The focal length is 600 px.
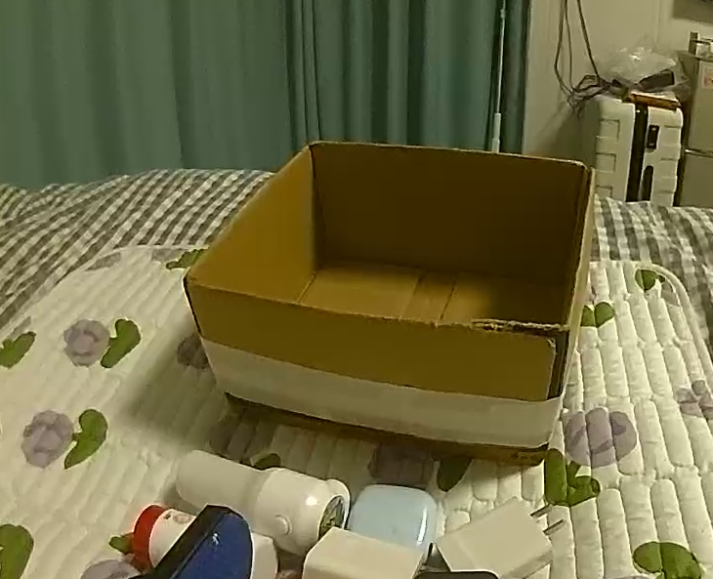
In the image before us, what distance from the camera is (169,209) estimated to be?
2.147 ft

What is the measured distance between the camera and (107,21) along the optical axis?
1.318 meters

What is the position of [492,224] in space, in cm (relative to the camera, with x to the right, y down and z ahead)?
(10.4, -5.1, 45.6)

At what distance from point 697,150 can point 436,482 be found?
66.86 inches

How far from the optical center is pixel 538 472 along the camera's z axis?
1.118 ft

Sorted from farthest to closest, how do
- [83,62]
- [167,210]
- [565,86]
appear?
[565,86] → [83,62] → [167,210]

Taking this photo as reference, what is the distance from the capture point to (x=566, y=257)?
0.447 meters

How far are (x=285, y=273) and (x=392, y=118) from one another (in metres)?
1.989

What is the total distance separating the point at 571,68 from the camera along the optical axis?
200.3cm

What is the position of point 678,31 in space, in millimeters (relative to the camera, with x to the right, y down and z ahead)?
(1086, -959, 1792)

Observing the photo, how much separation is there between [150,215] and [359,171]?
0.944 feet

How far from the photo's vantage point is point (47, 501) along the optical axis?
1.103 feet

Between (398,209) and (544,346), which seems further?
(398,209)

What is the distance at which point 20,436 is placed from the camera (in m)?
0.371

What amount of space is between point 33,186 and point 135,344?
1.006m

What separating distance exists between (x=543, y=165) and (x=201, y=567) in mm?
387

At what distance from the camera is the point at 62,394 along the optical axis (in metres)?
0.411

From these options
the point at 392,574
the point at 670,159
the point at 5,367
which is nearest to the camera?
the point at 392,574

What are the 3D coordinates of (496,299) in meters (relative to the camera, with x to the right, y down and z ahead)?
(0.110, 0.007, 0.465)

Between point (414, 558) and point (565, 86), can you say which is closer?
point (414, 558)

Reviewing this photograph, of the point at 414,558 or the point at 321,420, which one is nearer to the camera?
the point at 414,558

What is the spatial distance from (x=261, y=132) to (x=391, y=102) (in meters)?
0.522

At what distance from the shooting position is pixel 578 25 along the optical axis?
1.930m
